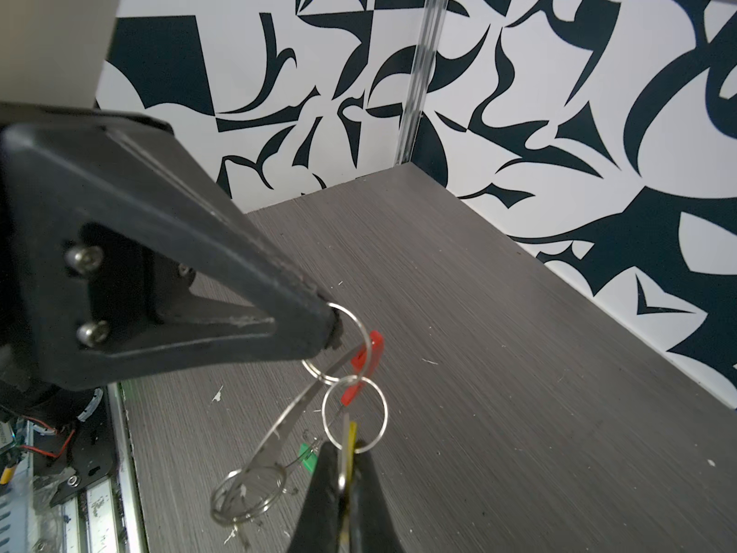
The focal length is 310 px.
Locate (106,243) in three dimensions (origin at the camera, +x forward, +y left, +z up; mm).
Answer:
(75, 68, 8)

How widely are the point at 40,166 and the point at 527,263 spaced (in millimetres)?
683

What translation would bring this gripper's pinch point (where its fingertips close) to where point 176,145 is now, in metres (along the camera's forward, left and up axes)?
(0.001, 0.052, 0.091)

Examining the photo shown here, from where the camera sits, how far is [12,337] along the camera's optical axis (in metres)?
0.079

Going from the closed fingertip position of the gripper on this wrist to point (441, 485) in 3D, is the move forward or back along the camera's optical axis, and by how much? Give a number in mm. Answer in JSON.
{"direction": "forward", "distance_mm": 263}

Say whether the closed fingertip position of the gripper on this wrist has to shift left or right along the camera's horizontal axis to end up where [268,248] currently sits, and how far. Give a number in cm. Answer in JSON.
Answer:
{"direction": "left", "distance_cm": 2.0}

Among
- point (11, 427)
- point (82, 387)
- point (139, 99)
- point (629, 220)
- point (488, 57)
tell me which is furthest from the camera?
point (488, 57)

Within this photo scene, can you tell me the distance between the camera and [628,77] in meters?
0.485

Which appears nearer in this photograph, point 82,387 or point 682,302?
point 82,387

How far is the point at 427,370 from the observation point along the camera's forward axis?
447 mm

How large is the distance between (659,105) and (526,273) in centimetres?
28.1

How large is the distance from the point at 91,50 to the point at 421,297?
1.602 ft

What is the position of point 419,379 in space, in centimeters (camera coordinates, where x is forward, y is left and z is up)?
(43.6, -6.9, -13.5)

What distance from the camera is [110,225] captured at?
67 mm

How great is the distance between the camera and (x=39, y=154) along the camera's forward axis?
5.9 cm

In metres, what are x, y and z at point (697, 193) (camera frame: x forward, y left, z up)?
(0.470, -0.451, 0.107)

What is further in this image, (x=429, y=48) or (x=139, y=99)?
(x=429, y=48)

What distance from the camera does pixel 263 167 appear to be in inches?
25.93

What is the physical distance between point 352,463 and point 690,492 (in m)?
0.536

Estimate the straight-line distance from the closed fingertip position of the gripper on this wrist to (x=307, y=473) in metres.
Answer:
0.300

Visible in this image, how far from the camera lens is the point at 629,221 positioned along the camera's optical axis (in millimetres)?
536

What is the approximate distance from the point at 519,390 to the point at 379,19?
0.673m

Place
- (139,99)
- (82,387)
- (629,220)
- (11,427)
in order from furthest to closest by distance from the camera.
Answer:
1. (629,220)
2. (139,99)
3. (11,427)
4. (82,387)

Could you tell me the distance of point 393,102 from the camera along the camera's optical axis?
0.760m

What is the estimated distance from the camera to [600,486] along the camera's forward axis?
38.5cm

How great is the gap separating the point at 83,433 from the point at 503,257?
27.15 inches

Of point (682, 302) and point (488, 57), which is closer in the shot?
point (682, 302)
